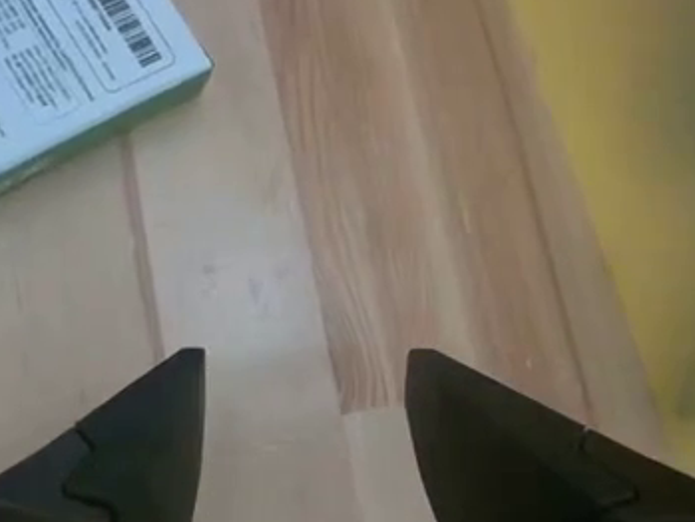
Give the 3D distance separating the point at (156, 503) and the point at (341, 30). 165mm
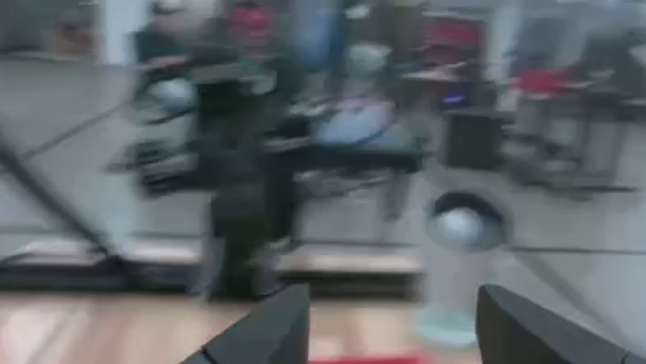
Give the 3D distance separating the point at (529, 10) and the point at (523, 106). 723mm
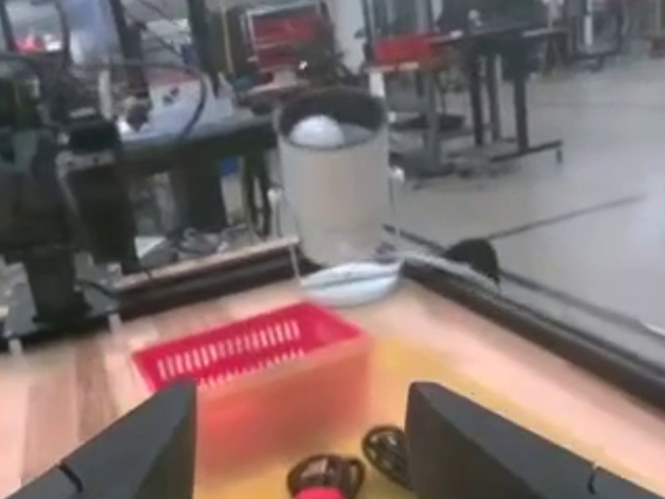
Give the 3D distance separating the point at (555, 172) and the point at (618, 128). 674mm
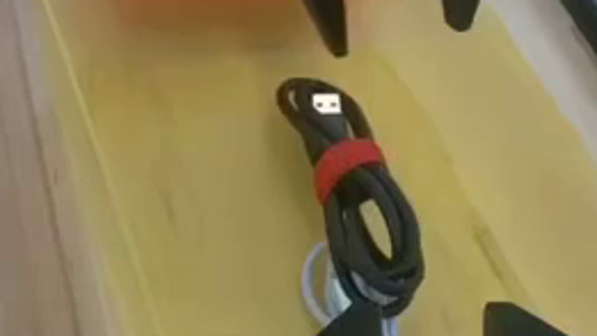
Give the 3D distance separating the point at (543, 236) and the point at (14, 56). 243mm
